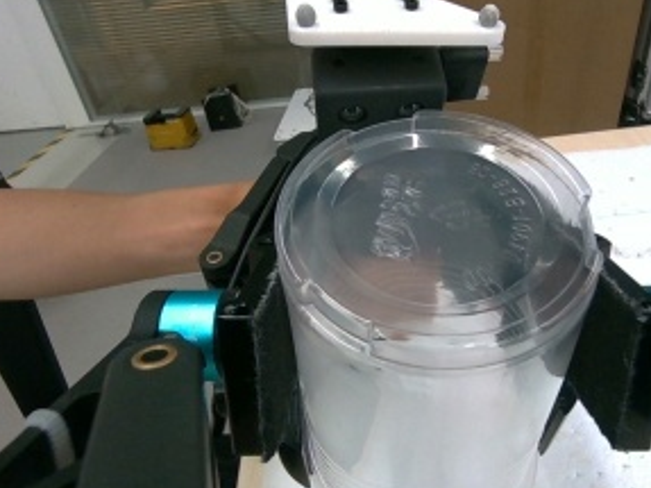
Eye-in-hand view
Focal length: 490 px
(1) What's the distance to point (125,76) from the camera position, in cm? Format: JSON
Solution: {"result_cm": 271.4}
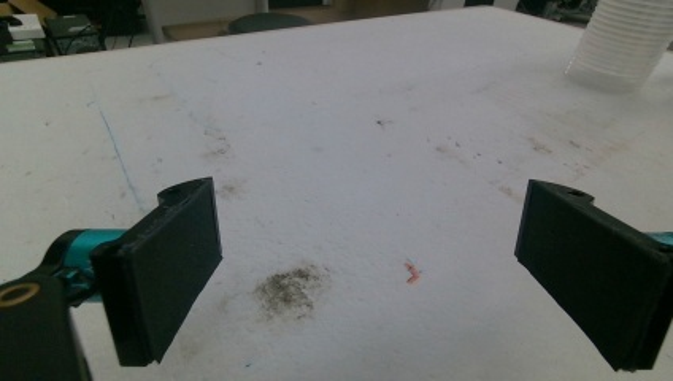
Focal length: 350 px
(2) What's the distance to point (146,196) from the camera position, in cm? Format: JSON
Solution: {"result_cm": 18.4}
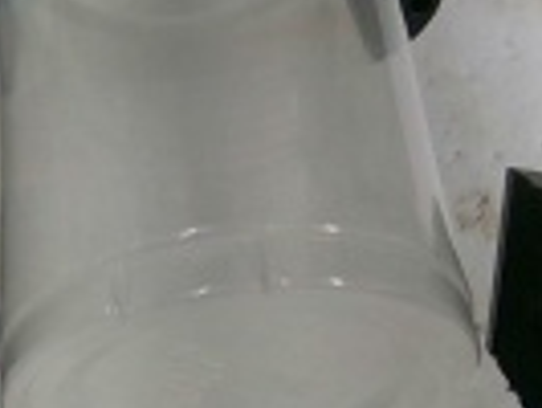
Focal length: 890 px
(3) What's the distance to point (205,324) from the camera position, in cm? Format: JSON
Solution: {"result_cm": 7.9}
